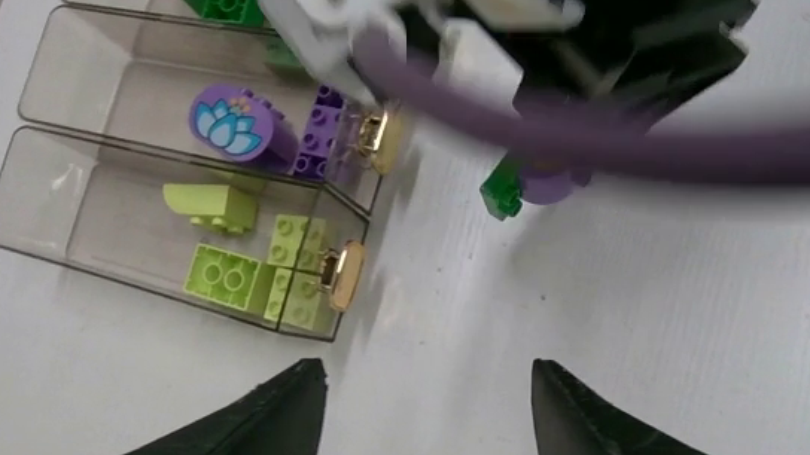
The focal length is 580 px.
**Placing a thin print of this photo face down on a lightbox and looking down through the paper, which side would the purple lego at (x=238, y=122) appear on: left or right?
[A] left
[B] right**
[B] right

**Which image half, left or right, should the arm drop a lid in so it shares a side with the green lego at (x=228, y=278)?
[A] left
[B] right**
[A] left

**Suppose the image is mirrored across its vertical midline. Is the purple lego at (x=238, y=122) then left or right of centre?
[A] left
[B] right**
[B] right

**If the photo is revealed on screen with a downward wipe, which of the green lego at (x=228, y=278) or the purple lego at (x=238, y=122) shows up first?
[A] the green lego
[B] the purple lego**
[B] the purple lego

